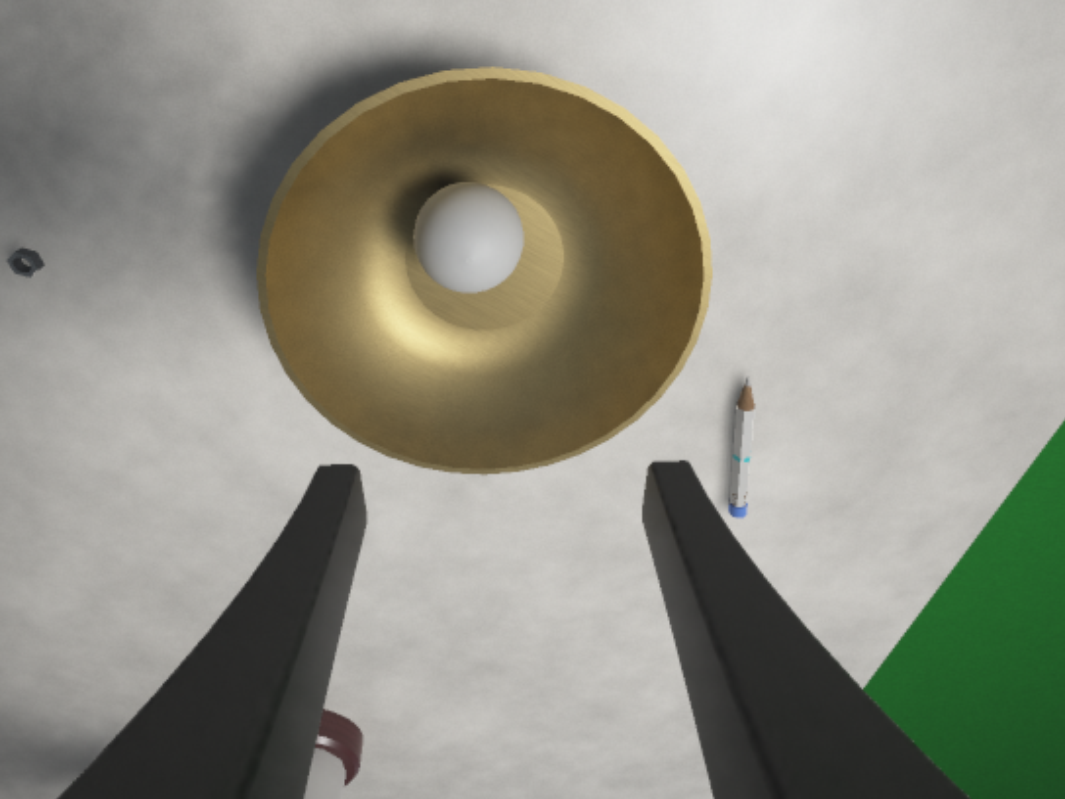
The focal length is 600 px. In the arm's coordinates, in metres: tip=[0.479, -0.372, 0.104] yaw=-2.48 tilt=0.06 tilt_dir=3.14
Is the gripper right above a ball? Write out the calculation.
Ball: pixel (468, 237)
Where the gripper would land: (484, 236)
Offset right in the image ~ -0.005 m
Offset up in the image ~ 0.000 m
Image right, in the arm's axes = (cos(yaw), sin(yaw)) = (cos(-2.48), sin(-2.48)) = (-0.789, -0.614)
Image up, in the arm's axes = (-sin(yaw), cos(yaw)) = (0.614, -0.789)
Move = offset right * image right + offset up * image up = -0.005 * (-0.789, -0.614) + 0.000 * (0.614, -0.789) = (0.004, 0.003) m
New position = tip + move = (0.479, -0.372) + (0.004, 0.003) = (0.483, -0.369) m
Length of the move = sqrt(0.004**2 + 0.003**2) = 0.005 m
Lined up (within 0.02 m)? 0.005 < 0.02, so yes
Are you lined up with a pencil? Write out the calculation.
Pencil: pixel (742, 453)
Where the gripper would land: (484, 236)
Offset right in the image ~ 0.127 m
Offset up in the image ~ -0.133 m
Image right, in the arm's axes = (cos(yaw), sin(yaw)) = (cos(-2.48), sin(-2.48)) = (-0.789, -0.614)
Image up, in the arm's axes = (-sin(yaw), cos(yaw)) = (0.614, -0.789)
Move = offset right * image right + offset up * image up = 0.127 * (-0.789, -0.614) + (-0.133) * (0.614, -0.789) = (-0.182, 0.027) m
New position = tip + move = (0.479, -0.372) + (-0.182, 0.027) = (0.297, -0.345) m
Length of the move = sqrt((-0.182)**2 + 0.027**2) = 0.184 m
Lined up (within 0.02 m)? 0.184 >= 0.02, so no
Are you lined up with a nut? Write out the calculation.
Nut: pixel (30, 259)
Where the gripper would land: (484, 236)
Offset right in the image ~ -0.177 m
Offset up in the image ~ -0.019 m
Image right, in the arm's axes = (cos(yaw), sin(yaw)) = (cos(-2.48), sin(-2.48)) = (-0.789, -0.614)
Image up, in the arm's axes = (-sin(yaw), cos(yaw)) = (0.614, -0.789)
Move = offset right * image right + offset up * image up = -0.177 * (-0.789, -0.614) + (-0.019) * (0.614, -0.789) = (0.128, 0.124) m
New position = tip + move = (0.479, -0.372) + (0.128, 0.124) = (0.607, -0.248) m
Length of the move = sqrt(0.128**2 + 0.124**2) = 0.178 m
Lined up (within 0.02 m)? 0.178 >= 0.02, so no
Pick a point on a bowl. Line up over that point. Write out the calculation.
Bowl: pixel (513, 341)
Where the gripper would land: (484, 236)
Offset right in the image ~ 0.012 m
Offset up in the image ~ -0.065 m
Image right, in the arm's axes = (cos(yaw), sin(yaw)) = (cos(-2.48), sin(-2.48)) = (-0.789, -0.614)
Image up, in the arm's axes = (-sin(yaw), cos(yaw)) = (0.614, -0.789)
Move = offset right * image right + offset up * image up = 0.012 * (-0.789, -0.614) + (-0.065) * (0.614, -0.789) = (-0.049, 0.044) m
New position = tip + move = (0.479, -0.372) + (-0.049, 0.044) = (0.430, -0.328) m
Length of the move = sqrt((-0.049)**2 + 0.044**2) = 0.066 m
Lined up to begin with (within 0.02 m)? 0.066 >= 0.02, so no
